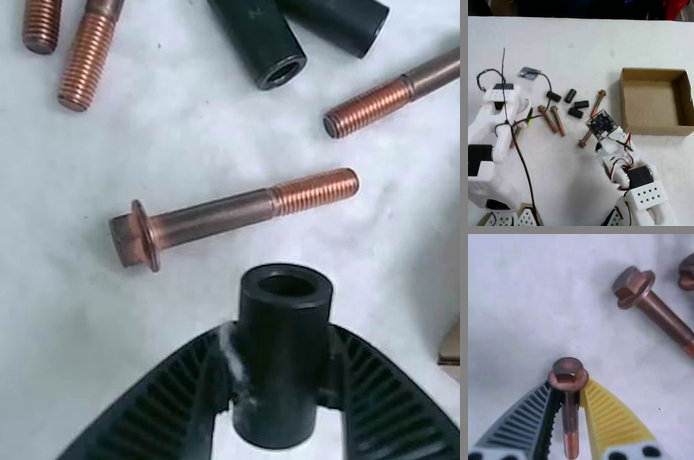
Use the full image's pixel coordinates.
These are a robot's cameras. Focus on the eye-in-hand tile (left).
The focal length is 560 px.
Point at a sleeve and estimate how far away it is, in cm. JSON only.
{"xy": [285, 321], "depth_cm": 11.0}
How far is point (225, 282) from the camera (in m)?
0.168
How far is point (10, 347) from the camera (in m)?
0.153
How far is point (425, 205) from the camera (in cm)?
18.8
